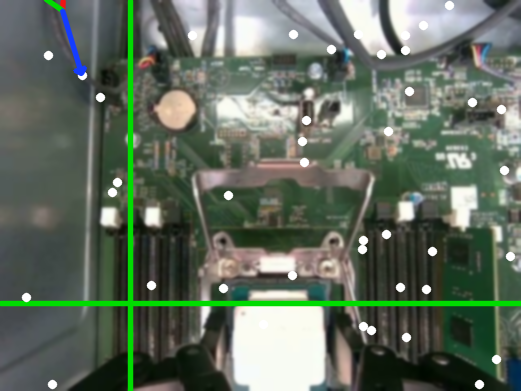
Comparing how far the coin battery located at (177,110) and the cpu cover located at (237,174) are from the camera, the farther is the coin battery.
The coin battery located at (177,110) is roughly 0.022m across.
